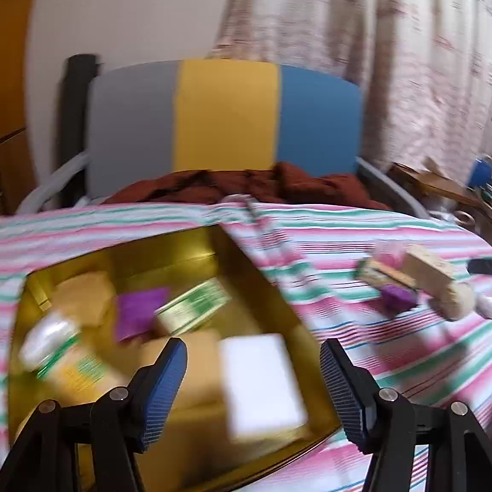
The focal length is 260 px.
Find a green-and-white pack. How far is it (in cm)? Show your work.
Pixel: (194, 306)
Opposite edges: (184, 293), (203, 323)
Span in the image = √((203 - 184)² + (323 - 293)²) = 36 px
True span ≈ 3.4 cm
Distance from the camera = focal length · true span / span in the image = 260 · 3.4 / 36 = 24.6 cm
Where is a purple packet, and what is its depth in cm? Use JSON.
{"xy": [138, 315], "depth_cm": 24.8}
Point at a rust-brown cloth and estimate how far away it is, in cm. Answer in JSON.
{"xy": [260, 185], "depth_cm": 81.1}
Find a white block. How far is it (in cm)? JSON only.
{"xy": [262, 394], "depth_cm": 19.7}
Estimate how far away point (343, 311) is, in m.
0.303
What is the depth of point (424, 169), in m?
1.095
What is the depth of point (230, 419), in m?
0.179
